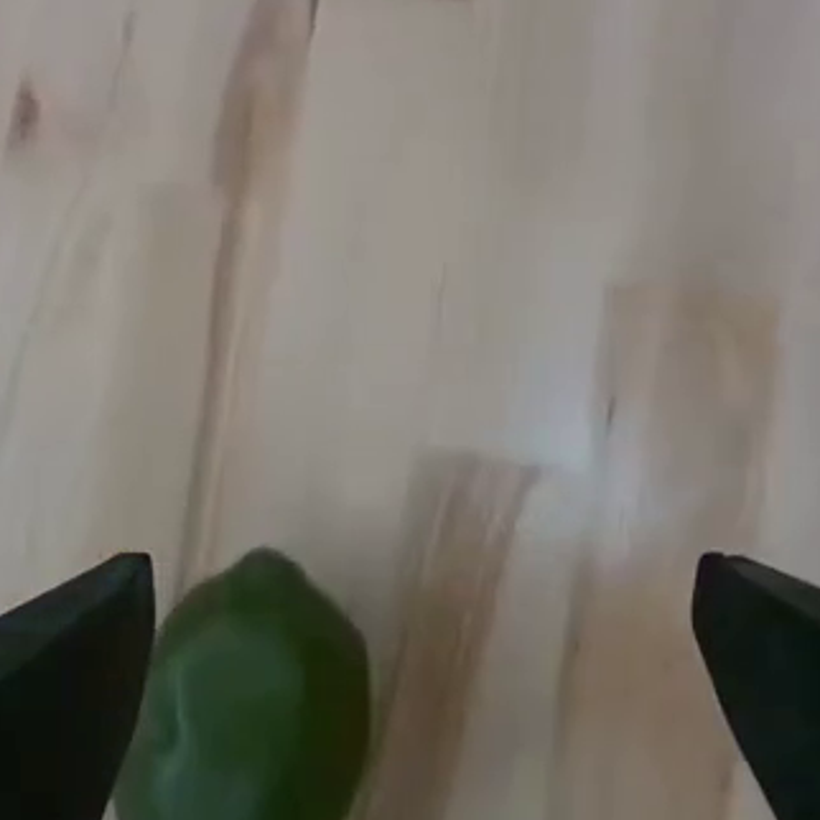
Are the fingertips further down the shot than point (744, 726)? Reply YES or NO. NO
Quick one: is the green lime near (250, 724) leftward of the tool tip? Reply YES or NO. YES
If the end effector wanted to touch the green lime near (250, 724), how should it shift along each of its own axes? 1.2 inches left, 2.2 inches down, 1.6 inches forward
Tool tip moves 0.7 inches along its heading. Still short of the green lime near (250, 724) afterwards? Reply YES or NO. YES
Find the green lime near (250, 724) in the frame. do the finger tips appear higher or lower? higher
